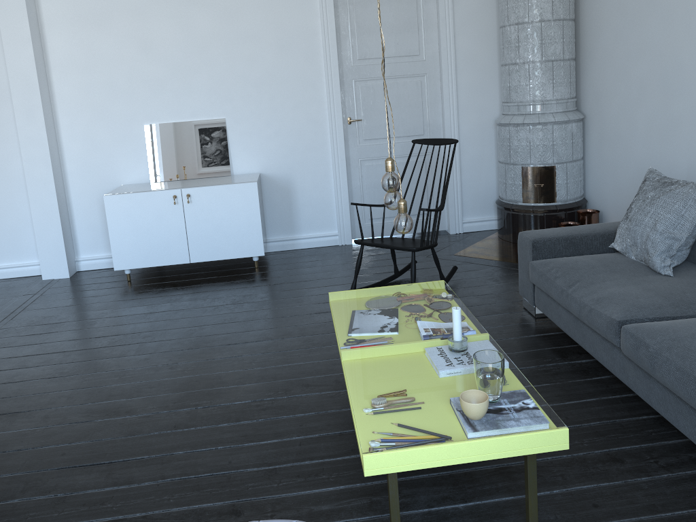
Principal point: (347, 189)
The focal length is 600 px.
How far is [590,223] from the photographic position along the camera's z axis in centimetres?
480

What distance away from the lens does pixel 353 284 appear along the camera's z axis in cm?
407

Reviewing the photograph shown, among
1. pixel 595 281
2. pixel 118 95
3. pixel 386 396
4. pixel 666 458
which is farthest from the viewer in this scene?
pixel 386 396

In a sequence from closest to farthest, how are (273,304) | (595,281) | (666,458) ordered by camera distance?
(666,458) → (595,281) → (273,304)

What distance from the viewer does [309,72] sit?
17.2 ft

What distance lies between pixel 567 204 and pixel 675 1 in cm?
178

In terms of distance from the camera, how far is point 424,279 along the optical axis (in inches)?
172

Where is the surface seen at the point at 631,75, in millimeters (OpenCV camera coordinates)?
(2036, -822, 4295)

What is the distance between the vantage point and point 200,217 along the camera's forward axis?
4796 millimetres

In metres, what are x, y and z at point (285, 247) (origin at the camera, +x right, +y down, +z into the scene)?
(-0.57, 0.53, 5.46)

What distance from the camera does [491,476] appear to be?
2.15 m

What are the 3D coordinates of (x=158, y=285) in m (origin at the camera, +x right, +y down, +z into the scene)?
(-1.49, 0.76, 4.71)

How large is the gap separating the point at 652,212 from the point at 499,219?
2.20 m

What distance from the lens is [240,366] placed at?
3184 millimetres

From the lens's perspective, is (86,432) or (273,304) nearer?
(86,432)

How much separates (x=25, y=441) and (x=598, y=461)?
2.37 meters

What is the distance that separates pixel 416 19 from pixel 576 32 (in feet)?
4.46

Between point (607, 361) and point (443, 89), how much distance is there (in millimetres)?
3183

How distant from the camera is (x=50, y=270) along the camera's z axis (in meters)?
5.10

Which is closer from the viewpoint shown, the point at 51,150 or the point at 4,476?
the point at 4,476

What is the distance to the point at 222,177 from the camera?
8394mm

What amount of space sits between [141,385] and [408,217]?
1.77 metres

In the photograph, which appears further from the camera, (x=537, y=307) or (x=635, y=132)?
(x=635, y=132)
